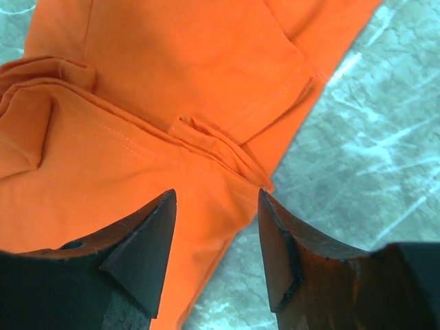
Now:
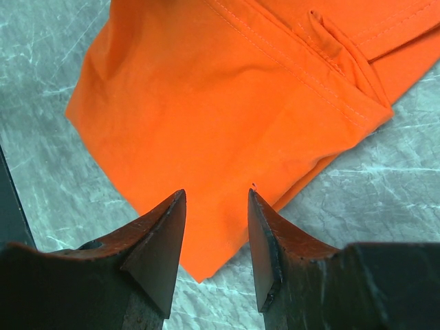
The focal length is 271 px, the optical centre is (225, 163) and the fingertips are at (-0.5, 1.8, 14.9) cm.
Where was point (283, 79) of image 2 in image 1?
[173, 177]
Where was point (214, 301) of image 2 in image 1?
out of view
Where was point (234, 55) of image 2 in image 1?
[120, 164]
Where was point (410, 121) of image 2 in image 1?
[289, 184]
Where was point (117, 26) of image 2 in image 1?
out of view
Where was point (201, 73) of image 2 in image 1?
[91, 183]
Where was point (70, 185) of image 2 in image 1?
out of view
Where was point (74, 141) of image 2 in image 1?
out of view
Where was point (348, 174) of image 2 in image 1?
[255, 238]
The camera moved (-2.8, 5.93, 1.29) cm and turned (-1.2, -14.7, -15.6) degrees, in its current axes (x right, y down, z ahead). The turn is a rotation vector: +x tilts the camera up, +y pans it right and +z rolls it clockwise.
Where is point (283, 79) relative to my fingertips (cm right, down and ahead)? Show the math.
Match in image 1: (173, 177)
Lens distortion: small
Without the rotation = (173, 177) rotated by (1.2, 14.7, 15.6) degrees = (241, 166)
Disparity in y = 166 - 79 = 87 px
Pixels from centre = 166 - 163 = 3 px
Depth = (focal length × move down - pixels from centre × move ahead) / disparity = (271 × 5.93 - 3 × 1.29) / 87 = (1607.03 - 3.87) / 87 = 1603.16 / 87 = 18.4 cm
Right of the camera = (x - centre x) × depth / focal length = (283 - 225) × 18.4 / 271 = 3.9 cm
Down from the camera = (y - centre y) × depth / focal length = (79 - 163) × 18.4 / 271 = -5.7 cm
Offset = (right, down, depth) - fingertips = (3.9, -5.7, 18.4) - (-0.5, 1.8, 14.9) = (4.4, -7.5, 3.5) cm
If I closed now, would that point be between the fingertips? no
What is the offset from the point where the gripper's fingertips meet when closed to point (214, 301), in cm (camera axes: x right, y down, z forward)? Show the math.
Match in image 1: out of view, so can't triangulate
Depth ≈ 25.2 cm
Right of the camera = (x - centre x) × depth / focal length = (214 - 225) × 25.2 / 271 = -1.0 cm
Down from the camera = (y - centre y) × depth / focal length = (301 - 163) × 25.2 / 271 = 12.8 cm
Offset = (right, down, depth) - fingertips = (-1.0, 12.8, 25.2) - (-0.5, 1.8, 14.9) = (-0.5, 11.0, 10.3) cm
If I closed now, would that point be between the fingertips? no
